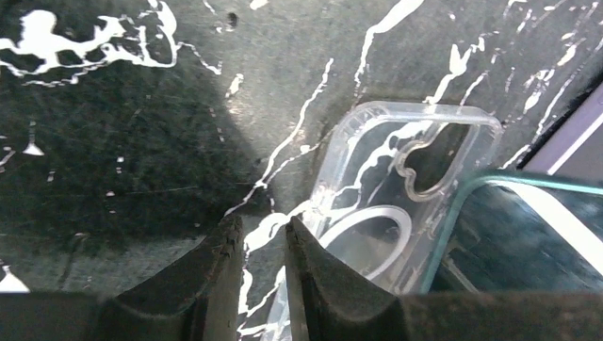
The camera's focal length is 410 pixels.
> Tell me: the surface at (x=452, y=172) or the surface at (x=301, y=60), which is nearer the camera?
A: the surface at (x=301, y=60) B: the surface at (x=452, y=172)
A
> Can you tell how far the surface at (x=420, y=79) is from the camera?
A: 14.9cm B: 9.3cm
A
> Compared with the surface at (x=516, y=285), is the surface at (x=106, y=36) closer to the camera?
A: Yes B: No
A
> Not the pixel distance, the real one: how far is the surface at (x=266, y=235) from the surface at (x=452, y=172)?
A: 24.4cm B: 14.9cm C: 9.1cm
C
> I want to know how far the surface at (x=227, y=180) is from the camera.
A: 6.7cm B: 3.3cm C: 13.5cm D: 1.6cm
C
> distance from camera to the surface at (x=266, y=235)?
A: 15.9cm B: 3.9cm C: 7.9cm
A
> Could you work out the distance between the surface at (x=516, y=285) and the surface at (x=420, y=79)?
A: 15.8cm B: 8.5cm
B
